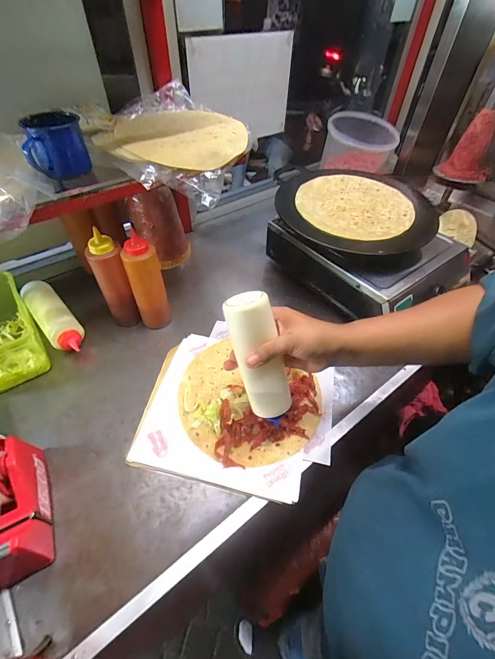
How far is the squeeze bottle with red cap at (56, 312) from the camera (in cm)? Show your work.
Endpoints: (27, 282), (79, 351)
Physical size: about 17.3 cm
Size in the image = sqrt((79 - 27)^2 + (351 - 282)^2) = 86 px
Focal length: about 310 px
Depth = focal length * physical size / size in the image = 310 * 17.3 / 86 = 62.4 cm
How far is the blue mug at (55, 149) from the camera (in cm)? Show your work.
Endpoints: (44, 111), (64, 181)
Physical size: about 10.2 cm
Size in the image = sqrt((64 - 44)^2 + (181 - 111)^2) = 73 px
Depth = focal length * physical size / size in the image = 310 * 10.2 / 73 = 43.3 cm
